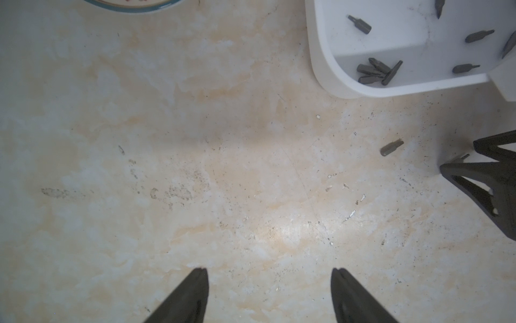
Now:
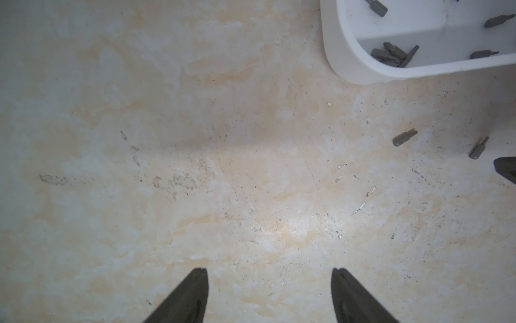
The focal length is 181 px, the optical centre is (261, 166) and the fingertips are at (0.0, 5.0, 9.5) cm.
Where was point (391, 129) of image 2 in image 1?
[378, 140]
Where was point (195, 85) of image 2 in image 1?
[189, 101]
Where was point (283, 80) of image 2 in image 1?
[273, 95]
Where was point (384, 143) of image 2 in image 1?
[372, 153]
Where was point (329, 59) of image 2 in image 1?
[316, 74]
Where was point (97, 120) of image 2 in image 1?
[96, 136]
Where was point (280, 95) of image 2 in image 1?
[270, 109]
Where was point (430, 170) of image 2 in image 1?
[417, 179]
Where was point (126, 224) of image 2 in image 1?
[125, 234]
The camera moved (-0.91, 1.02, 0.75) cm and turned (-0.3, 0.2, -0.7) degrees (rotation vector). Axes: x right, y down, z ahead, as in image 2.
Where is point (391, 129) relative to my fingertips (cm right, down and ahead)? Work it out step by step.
In image 1: (378, 140)
Lens distortion: small
Corrected for the turn = (378, 140) rotated by (0.3, -0.2, 0.7) degrees = (378, 141)
Shift in x = 378 - 391 = -13 px
Pixels from centre = 378 - 261 = 117 px
Depth = (focal length × move right - pixels from centre × move ahead) / shift = (181 × (-0.91) - 117 × 0.75) / (-13) = (-164.71 - 87.75) / (-13) = -252.46 / (-13) = 19.4 cm
Right of the camera ≈ 13.9 cm
Down from the camera ≈ -3.7 cm
Offset = (right, down, depth) - fingertips = (13.9, -3.7, 19.4) - (0.0, 5.0, 9.5) = (13.9, -8.7, 9.9) cm
If I closed now, would that point be between the fingertips? no
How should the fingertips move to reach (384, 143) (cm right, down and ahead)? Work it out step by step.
In image 1: (372, 153)
Lens distortion: small
Corrected for the turn = (372, 153) rotated by (0.3, -0.2, 0.7) degrees = (371, 153)
Shift in x = 371 - 384 = -13 px
Pixels from centre = 371 - 261 = 110 px
Depth = (focal length × move right - pixels from centre × move ahead) / shift = (181 × (-0.91) - 110 × 0.75) / (-13) = (-164.71 - 82.5) / (-13) = -247.21 / (-13) = 19.0 cm
Right of the camera = (x - centre x) × depth / focal length = (384 - 261) × 19.0 / 181 = 12.9 cm
Down from the camera = (y - centre y) × depth / focal length = (143 - 166) × 19.0 / 181 = -2.4 cm
Offset = (right, down, depth) - fingertips = (12.9, -2.4, 19.0) - (0.0, 5.0, 9.5) = (12.9, -7.4, 9.5) cm
If I closed now, would that point be between the fingertips? no
